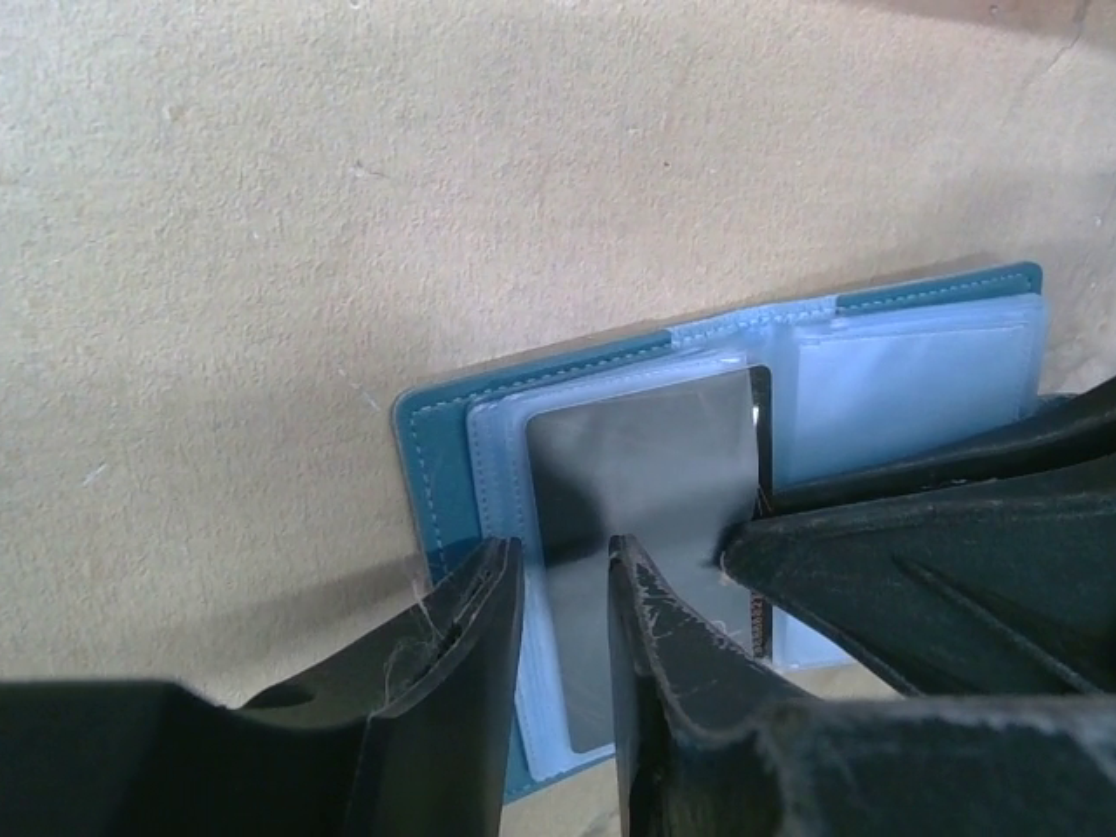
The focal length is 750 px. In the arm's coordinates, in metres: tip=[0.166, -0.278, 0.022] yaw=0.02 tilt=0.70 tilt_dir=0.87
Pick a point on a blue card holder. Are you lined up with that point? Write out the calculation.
Blue card holder: at (435, 408)
Where the gripper would land if it went straight down: (544, 534)
Error right in the picture ≈ -0.020 m
Error up in the picture ≈ 0.029 m
Picture right, in the arm's axes = (cos(yaw), sin(yaw)) = (cos(0.02), sin(0.02)) = (1.000, 0.020)
Picture up, in the arm's axes = (-sin(yaw), cos(yaw)) = (-0.020, 1.000)
Move = error right × picture right + error up × picture up = -0.020 × (1.000, 0.020) + 0.029 × (-0.020, 1.000) = (-0.021, 0.029) m
Goal = tip + move = (0.166, -0.278) + (-0.021, 0.029) = (0.145, -0.249) m
Distance to move = √((-0.021)² + 0.029²) = 0.036 m
Lined up (within 0.02 m)? 0.036 ≥ 0.02, so no
